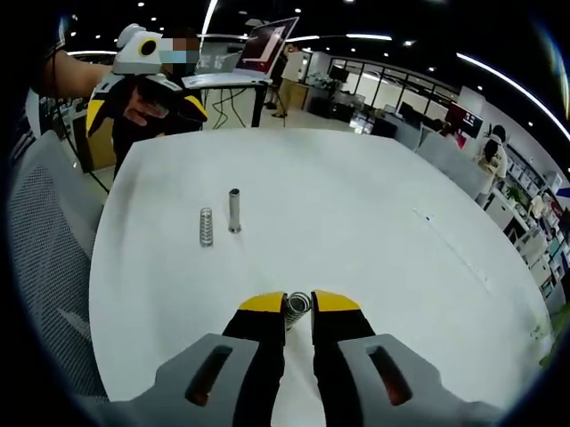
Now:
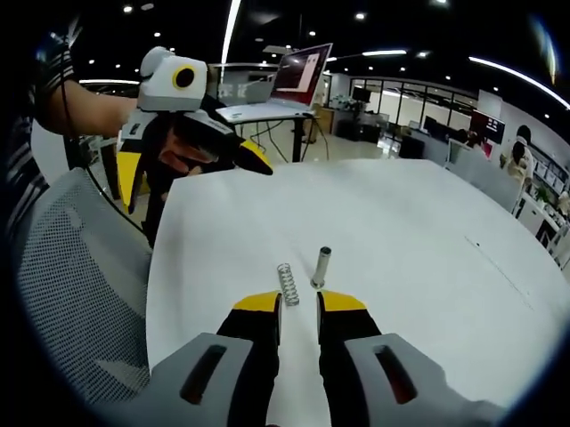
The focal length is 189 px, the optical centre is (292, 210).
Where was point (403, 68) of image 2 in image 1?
[386, 54]
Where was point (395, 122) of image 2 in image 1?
[371, 104]
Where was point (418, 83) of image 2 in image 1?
[399, 70]
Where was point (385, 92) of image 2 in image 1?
[364, 75]
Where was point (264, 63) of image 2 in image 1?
[245, 36]
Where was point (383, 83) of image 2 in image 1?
[364, 65]
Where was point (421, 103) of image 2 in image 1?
[400, 90]
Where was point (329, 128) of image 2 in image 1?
[301, 104]
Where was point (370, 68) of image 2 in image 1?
[353, 49]
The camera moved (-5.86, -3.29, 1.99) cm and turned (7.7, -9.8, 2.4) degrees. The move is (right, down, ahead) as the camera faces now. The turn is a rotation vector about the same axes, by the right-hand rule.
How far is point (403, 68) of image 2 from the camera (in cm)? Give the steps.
Match in image 1: (386, 54)
Lens distortion: too large to triangulate
Depth ≈ 372.4 cm
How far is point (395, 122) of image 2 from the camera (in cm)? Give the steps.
Match in image 1: (371, 104)
Lens distortion: too large to triangulate
Depth ≈ 456.1 cm
